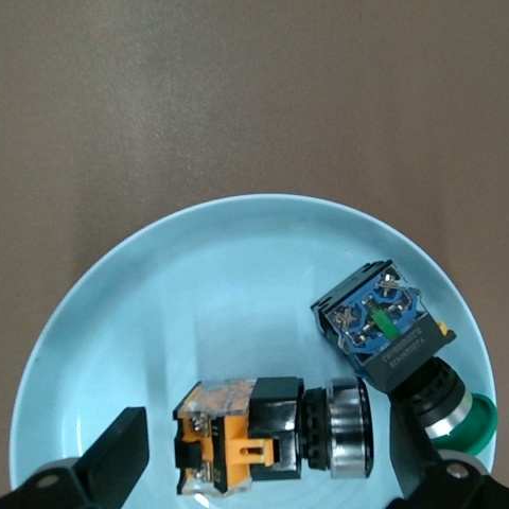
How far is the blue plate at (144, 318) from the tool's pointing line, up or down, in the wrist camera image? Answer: Just 3.9 cm up.
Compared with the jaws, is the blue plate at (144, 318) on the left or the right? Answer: Going by the photo, left.
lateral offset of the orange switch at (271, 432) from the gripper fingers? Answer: Estimate: 0.2 cm to the right.
